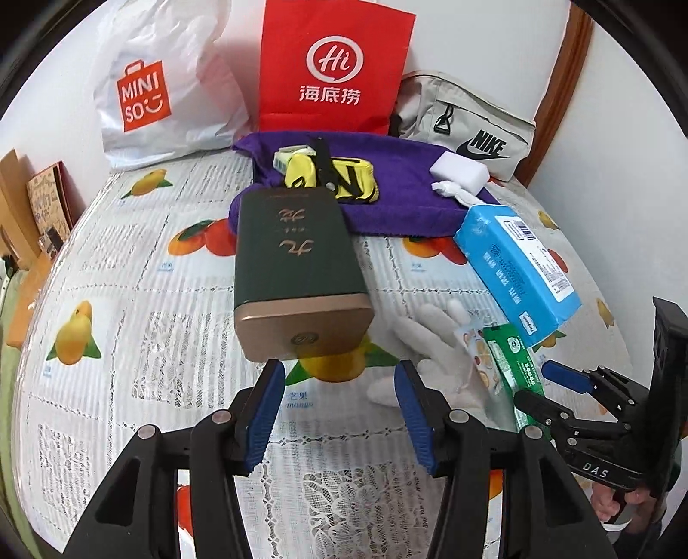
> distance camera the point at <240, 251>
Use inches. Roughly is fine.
6 inches
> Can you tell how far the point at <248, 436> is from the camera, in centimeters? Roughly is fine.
7 centimeters
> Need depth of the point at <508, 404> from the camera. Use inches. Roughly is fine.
7 inches
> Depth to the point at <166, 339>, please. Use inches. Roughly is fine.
7 inches
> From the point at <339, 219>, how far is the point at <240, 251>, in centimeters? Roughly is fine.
7 centimeters
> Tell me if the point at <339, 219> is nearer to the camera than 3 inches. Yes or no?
No
